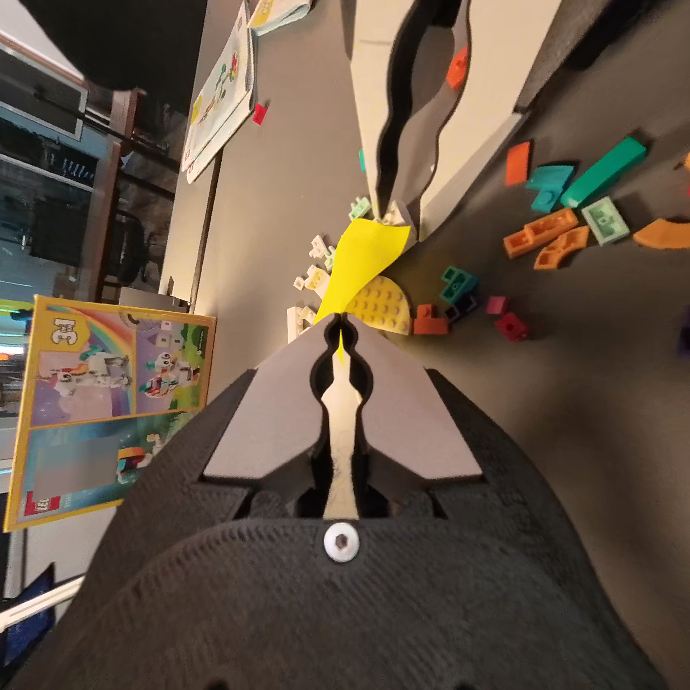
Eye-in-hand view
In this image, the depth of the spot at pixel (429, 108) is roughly 17 centimeters.
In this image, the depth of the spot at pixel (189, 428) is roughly 8 centimeters.
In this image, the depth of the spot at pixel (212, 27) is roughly 43 centimeters.
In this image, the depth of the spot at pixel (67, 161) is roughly 442 centimeters.
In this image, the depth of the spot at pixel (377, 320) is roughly 17 centimeters.
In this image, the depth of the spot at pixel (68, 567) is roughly 266 centimeters.
